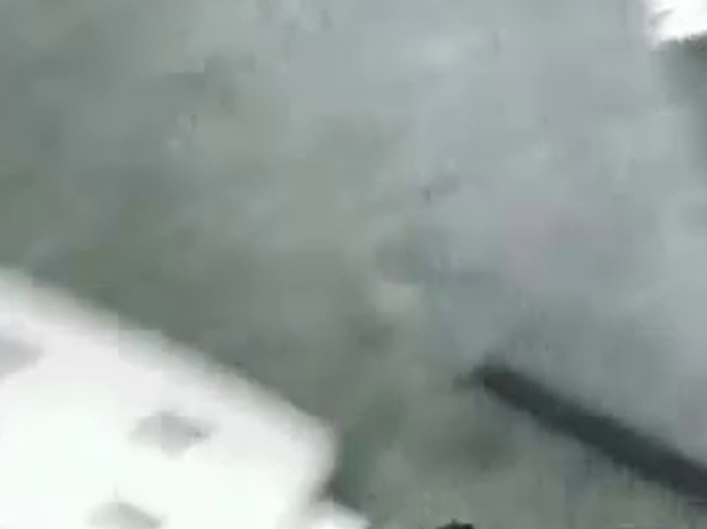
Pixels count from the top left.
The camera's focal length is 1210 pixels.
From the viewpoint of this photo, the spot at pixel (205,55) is 18 centimeters away.
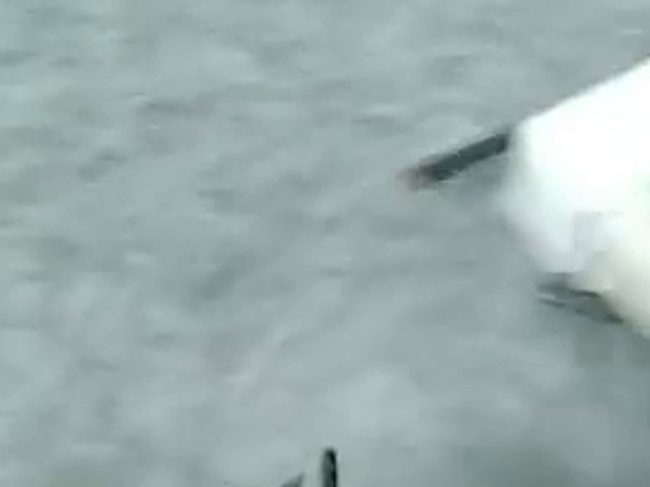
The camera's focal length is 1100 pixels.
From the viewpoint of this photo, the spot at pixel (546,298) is 18 centimeters away.
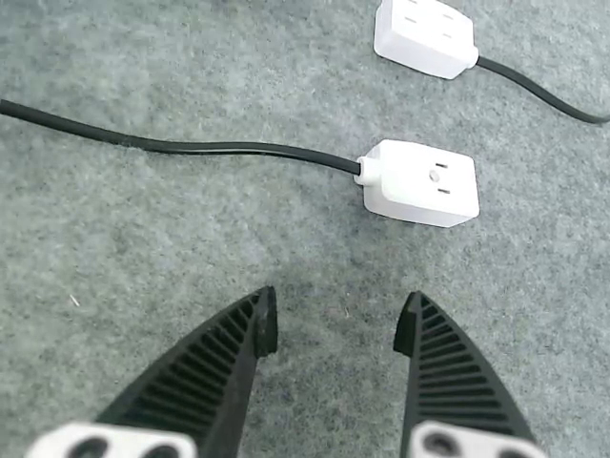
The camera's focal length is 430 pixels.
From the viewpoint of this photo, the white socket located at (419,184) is 18 centimeters away.
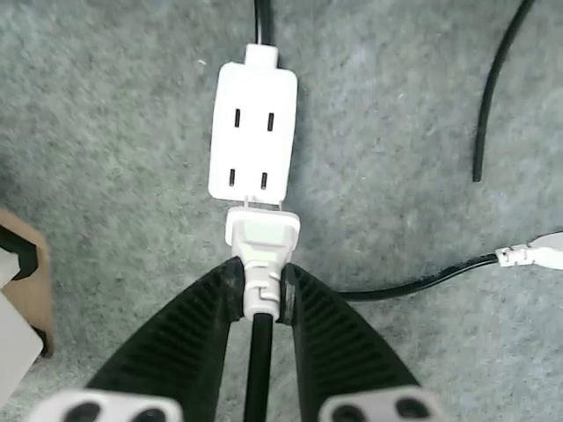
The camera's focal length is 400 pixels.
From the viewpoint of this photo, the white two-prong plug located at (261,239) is 14 centimeters away.
